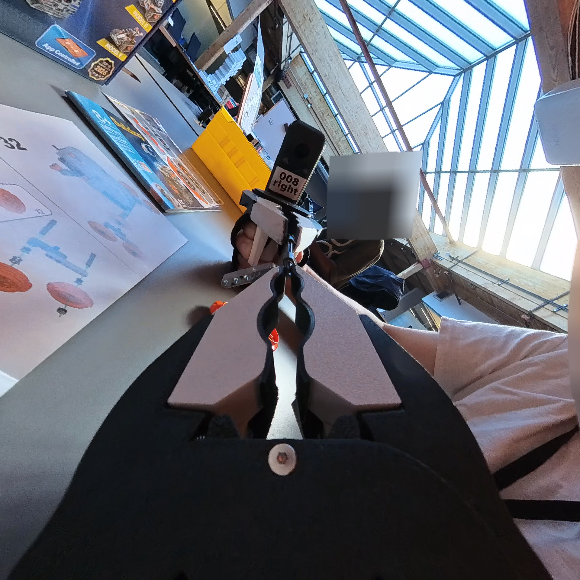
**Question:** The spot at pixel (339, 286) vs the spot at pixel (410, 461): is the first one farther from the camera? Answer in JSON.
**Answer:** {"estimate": true}

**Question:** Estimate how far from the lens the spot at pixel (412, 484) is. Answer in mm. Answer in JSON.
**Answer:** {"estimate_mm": 47}

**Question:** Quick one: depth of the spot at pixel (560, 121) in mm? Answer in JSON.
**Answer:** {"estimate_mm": 1735}

